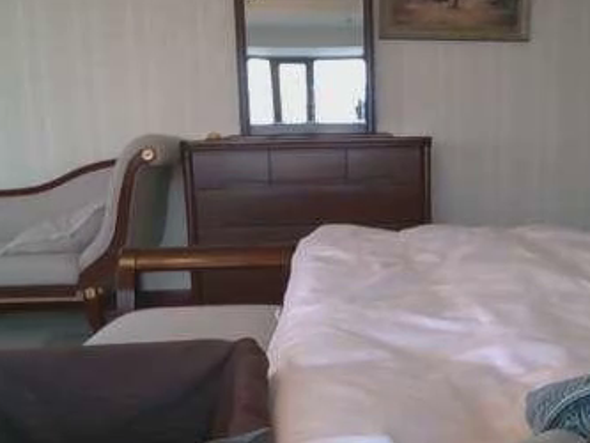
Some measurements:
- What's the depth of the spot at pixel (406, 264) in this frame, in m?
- 1.300 m
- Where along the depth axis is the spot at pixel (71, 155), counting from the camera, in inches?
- 150.7 in
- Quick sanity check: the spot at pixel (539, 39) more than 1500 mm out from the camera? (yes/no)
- yes
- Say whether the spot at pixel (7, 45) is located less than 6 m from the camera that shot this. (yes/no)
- yes
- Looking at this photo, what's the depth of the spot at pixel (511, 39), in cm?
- 368.5 cm
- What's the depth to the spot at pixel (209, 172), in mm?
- 3324 mm
